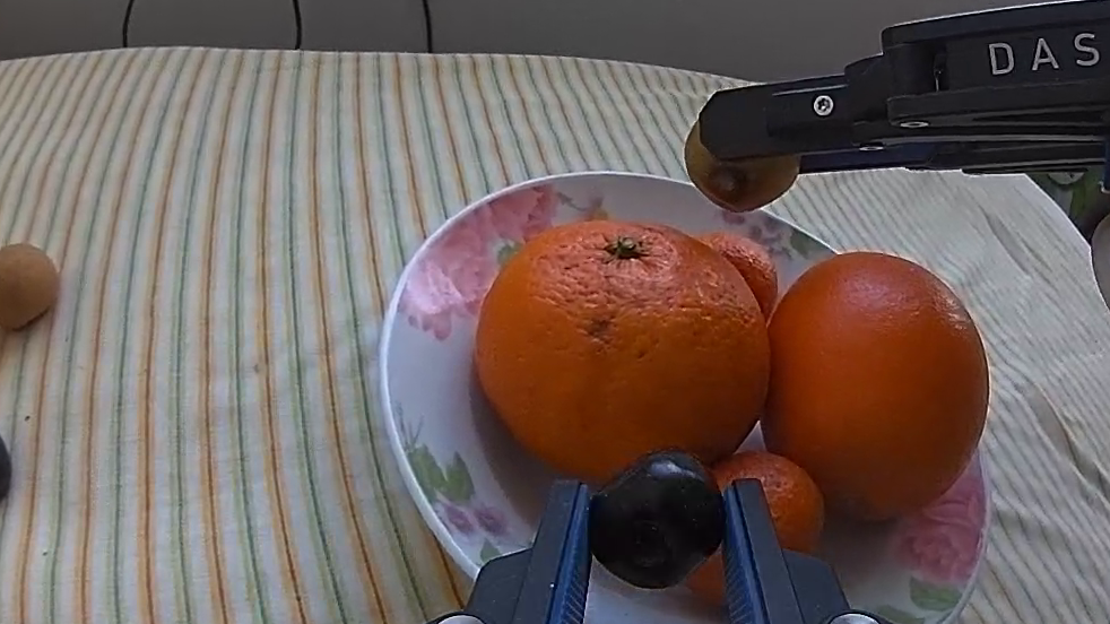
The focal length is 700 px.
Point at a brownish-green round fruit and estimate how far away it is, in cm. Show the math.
Location: (740, 178)
Edges: (684, 158), (786, 192)
Size in the image = √((786 − 684)² + (192 − 158)²) = 108 px
Real size ≈ 2.8 cm
Depth = focal length × real size ÷ size in the image = 700 × 2.8 ÷ 108 = 18.1 cm
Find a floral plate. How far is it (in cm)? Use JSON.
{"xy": [445, 293], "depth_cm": 18.1}
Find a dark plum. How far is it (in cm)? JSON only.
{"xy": [657, 516], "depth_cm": 11.3}
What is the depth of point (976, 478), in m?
0.189
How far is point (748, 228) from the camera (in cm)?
24.8
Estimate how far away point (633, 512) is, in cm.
11.4
